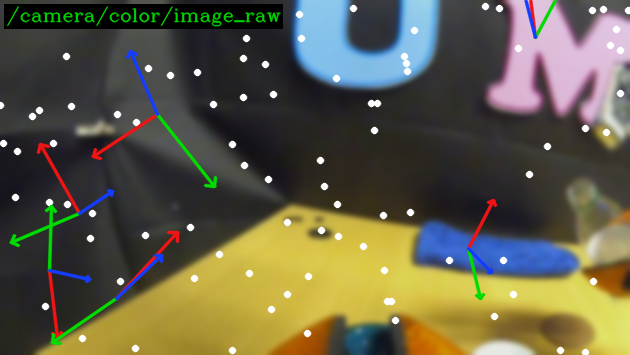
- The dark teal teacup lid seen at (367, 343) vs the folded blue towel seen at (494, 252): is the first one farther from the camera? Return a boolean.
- False
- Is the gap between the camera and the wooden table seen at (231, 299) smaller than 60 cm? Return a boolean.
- True
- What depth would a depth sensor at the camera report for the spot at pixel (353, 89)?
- 59.0 cm.
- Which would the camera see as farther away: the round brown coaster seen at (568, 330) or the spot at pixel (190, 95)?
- The spot at pixel (190, 95).
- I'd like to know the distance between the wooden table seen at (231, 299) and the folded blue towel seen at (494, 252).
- 51.6 cm.
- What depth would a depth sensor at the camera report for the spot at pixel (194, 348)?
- 27.8 cm.
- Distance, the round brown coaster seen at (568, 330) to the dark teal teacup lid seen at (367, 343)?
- 40.2 cm.
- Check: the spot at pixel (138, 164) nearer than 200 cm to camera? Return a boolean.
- True
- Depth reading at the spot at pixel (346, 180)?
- 69.2 cm.
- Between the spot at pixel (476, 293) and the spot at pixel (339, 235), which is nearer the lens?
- The spot at pixel (476, 293).
